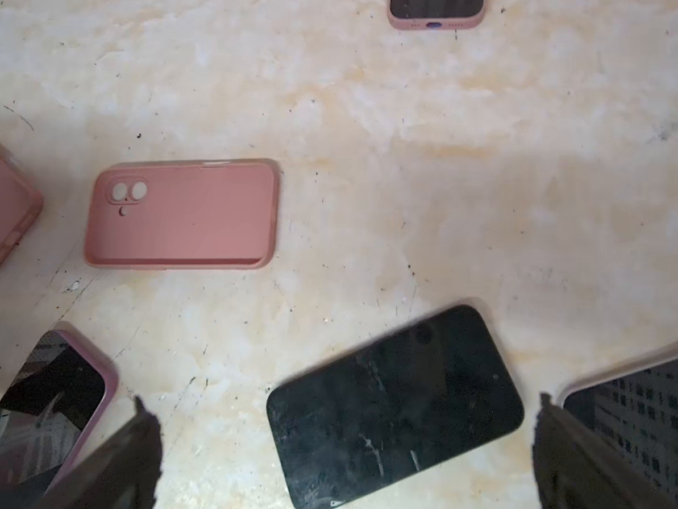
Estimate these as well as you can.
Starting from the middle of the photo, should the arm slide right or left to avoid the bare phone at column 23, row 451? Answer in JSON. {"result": "right"}
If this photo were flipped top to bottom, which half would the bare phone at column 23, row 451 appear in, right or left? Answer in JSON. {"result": "left"}
